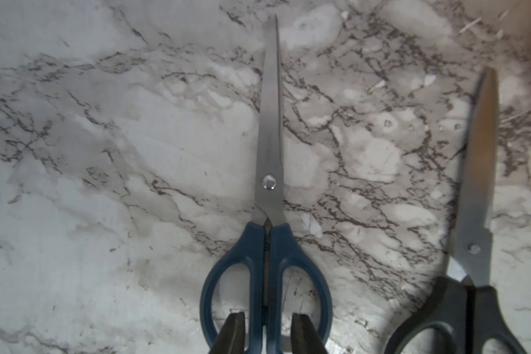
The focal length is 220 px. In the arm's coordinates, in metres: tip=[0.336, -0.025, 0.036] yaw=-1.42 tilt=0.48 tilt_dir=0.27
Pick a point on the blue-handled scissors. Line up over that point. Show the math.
Blue-handled scissors: pixel (288, 256)
Going straight down, the gripper lands at: (268, 311)
Error right in the image ≈ 0.010 m
Error up in the image ≈ 0.024 m
Image right, in the arm's axes = (cos(yaw), sin(yaw)) = (cos(-1.42), sin(-1.42)) = (0.150, -0.989)
Image up, in the arm's axes = (-sin(yaw), cos(yaw)) = (0.989, 0.150)
Move = error right × image right + error up × image up = 0.010 × (0.150, -0.989) + 0.024 × (0.989, 0.150) = (0.025, -0.006) m
Target = tip + move = (0.336, -0.025) + (0.025, -0.006) = (0.361, -0.031) m
Length of the move = √(0.025² + (-0.006)²) = 0.026 m
Lined up to begin with (within 0.02 m)? 0.026 ≥ 0.02, so no
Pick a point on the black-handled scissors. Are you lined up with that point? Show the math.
Black-handled scissors: pixel (460, 311)
Going straight down, the gripper lands at: (268, 311)
Error right in the image ≈ 0.091 m
Error up in the image ≈ 0.001 m
Image right, in the arm's axes = (cos(yaw), sin(yaw)) = (cos(-1.42), sin(-1.42)) = (0.150, -0.989)
Image up, in the arm's axes = (-sin(yaw), cos(yaw)) = (0.989, 0.150)
Move = error right × image right + error up × image up = 0.091 × (0.150, -0.989) + 0.001 × (0.989, 0.150) = (0.015, -0.090) m
Target = tip + move = (0.336, -0.025) + (0.015, -0.090) = (0.351, -0.115) m
Length of the move = √(0.015² + (-0.090)²) = 0.091 m
Lined up (within 0.02 m)? 0.091 ≥ 0.02, so no
